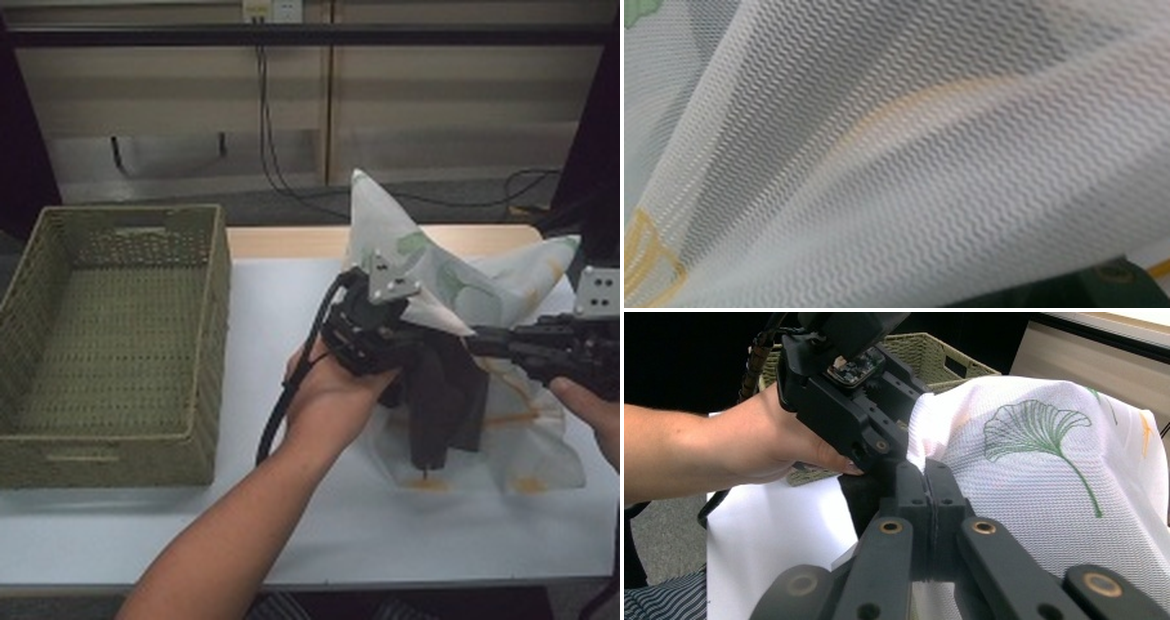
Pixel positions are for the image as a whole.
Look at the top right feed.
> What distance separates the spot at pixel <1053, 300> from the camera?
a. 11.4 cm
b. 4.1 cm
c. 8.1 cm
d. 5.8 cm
c
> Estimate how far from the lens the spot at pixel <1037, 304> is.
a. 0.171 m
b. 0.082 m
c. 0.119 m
b
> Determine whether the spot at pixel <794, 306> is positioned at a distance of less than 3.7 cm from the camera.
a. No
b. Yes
a
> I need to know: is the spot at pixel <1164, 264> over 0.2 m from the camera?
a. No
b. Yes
b
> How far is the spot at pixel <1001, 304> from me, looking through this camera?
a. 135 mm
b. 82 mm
b
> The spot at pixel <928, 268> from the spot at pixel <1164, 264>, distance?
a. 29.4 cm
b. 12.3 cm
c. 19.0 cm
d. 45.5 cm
a
